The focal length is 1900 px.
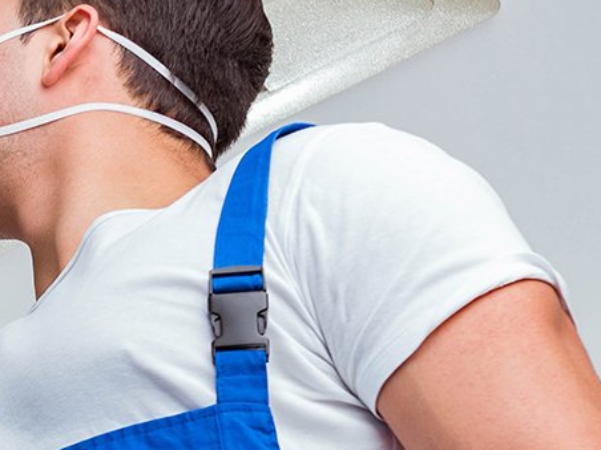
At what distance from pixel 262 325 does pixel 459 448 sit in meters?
0.17

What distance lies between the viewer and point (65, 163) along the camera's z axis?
1712mm

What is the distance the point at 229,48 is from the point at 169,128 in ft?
0.40

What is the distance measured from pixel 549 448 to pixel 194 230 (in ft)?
1.14

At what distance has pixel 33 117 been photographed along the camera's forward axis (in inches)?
68.7

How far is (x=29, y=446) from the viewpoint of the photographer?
4.64 feet

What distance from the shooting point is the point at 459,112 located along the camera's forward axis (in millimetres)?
2501

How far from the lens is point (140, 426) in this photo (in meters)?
1.37

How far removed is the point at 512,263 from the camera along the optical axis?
1319 millimetres

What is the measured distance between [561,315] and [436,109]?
1.17 metres

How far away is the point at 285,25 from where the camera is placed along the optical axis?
2.35 meters

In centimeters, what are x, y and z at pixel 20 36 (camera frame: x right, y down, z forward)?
(-27, -18, 180)

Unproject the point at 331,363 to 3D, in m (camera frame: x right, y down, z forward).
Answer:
(0.02, 0.10, 1.39)

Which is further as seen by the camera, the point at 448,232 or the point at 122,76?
the point at 122,76

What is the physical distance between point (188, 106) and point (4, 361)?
1.43ft

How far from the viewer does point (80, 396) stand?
1400mm

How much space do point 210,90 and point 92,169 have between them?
0.20 metres

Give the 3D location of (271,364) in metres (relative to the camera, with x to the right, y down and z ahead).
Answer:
(-0.02, 0.10, 1.39)

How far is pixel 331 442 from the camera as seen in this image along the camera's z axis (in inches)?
54.6
